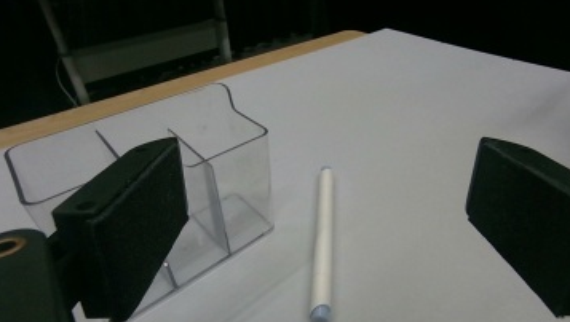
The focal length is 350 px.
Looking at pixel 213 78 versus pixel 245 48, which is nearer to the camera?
pixel 213 78

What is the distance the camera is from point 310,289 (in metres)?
0.226

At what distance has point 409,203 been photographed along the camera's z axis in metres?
0.288

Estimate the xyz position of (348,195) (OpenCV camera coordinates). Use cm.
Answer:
(5.6, 3.0, 30.0)

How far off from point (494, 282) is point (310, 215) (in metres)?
0.138

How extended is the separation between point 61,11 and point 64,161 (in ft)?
5.879

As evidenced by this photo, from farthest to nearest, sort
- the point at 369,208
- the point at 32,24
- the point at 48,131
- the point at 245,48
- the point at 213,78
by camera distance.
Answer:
1. the point at 245,48
2. the point at 32,24
3. the point at 213,78
4. the point at 48,131
5. the point at 369,208

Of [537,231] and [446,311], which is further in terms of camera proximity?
[446,311]

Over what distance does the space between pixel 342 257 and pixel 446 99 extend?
11.73 inches

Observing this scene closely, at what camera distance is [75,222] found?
64 millimetres

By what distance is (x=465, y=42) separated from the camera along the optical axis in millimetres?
904

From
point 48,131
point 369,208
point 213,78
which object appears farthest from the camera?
point 213,78

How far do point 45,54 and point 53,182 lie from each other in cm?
169.7

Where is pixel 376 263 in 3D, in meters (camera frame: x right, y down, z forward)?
(0.064, 0.073, 0.239)

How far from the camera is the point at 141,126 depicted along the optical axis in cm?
22.7

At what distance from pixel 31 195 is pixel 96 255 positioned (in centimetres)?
15.9

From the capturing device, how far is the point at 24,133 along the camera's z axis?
44.4 cm

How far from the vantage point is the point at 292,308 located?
0.215m

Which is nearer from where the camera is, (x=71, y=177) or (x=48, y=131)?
(x=71, y=177)

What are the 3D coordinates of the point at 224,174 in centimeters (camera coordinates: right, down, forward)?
(-3.6, 0.8, 20.9)

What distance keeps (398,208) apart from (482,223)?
0.199m

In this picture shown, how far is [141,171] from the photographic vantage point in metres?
0.080

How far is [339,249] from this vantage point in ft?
0.827
